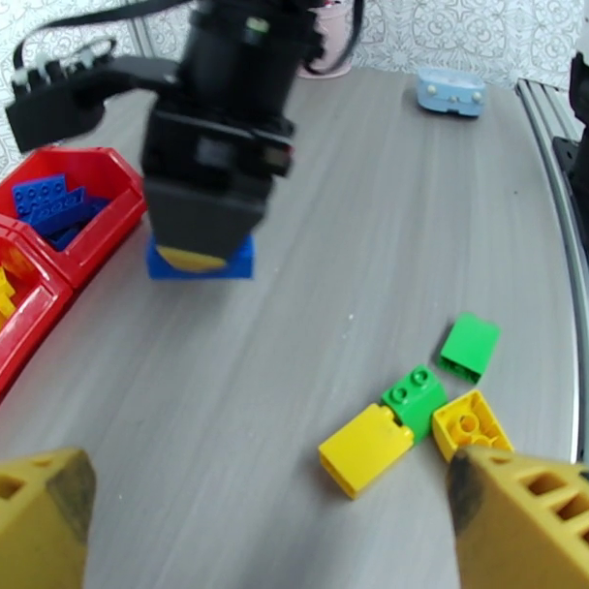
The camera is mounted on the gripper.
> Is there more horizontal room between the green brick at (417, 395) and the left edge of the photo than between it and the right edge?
yes
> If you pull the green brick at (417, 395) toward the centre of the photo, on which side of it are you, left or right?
left
